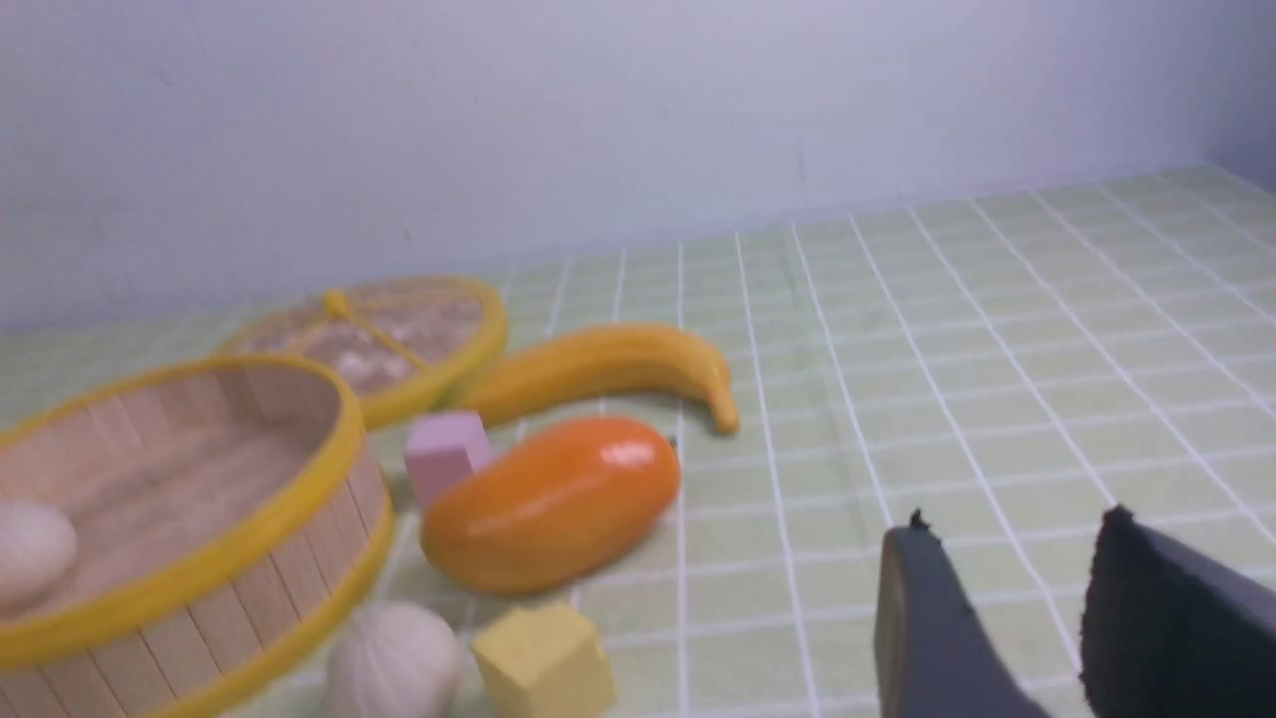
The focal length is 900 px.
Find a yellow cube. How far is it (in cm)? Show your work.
Location: (538, 649)
Opposite edges: (486, 686), (601, 646)
Apparent span = sqrt((601 - 486)**2 + (686 - 646)**2) = 122 px
Physical span ~ 4.6 cm
Depth = focal length * physical span / apparent span = 900 * 4.6 / 122 = 33.9 cm
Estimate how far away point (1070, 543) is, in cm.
37.5
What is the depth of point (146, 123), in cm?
73.4
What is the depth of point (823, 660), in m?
0.34
